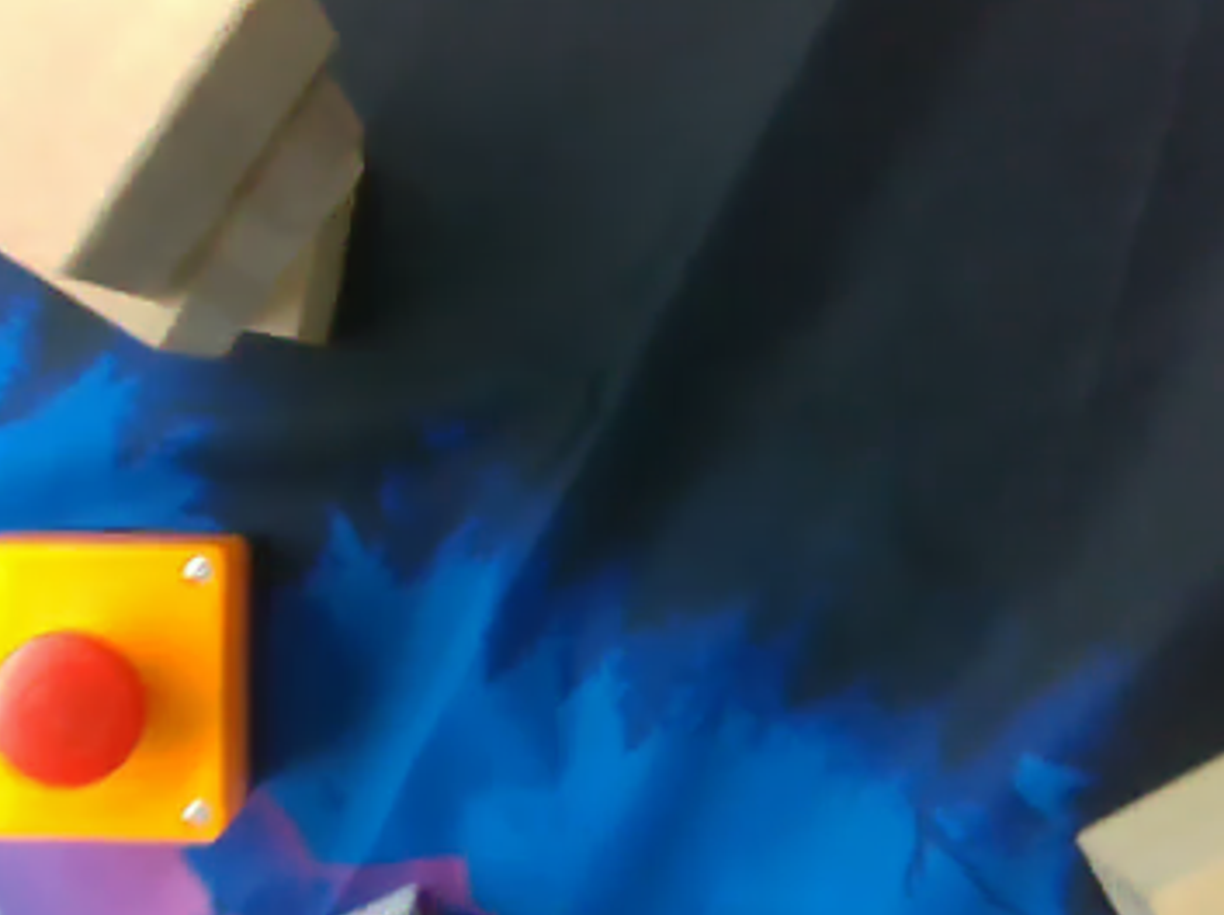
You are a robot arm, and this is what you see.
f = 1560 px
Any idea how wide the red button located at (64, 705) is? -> I'd put it at 38 mm.
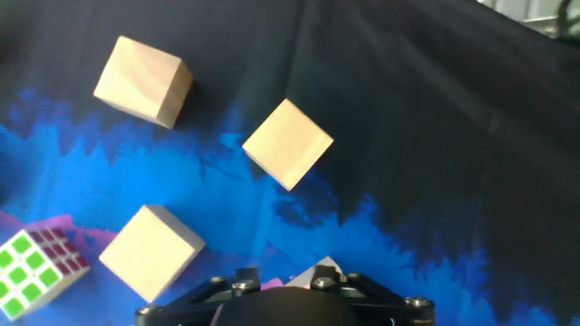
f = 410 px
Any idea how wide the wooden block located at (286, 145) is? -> I'd put it at 58 mm.
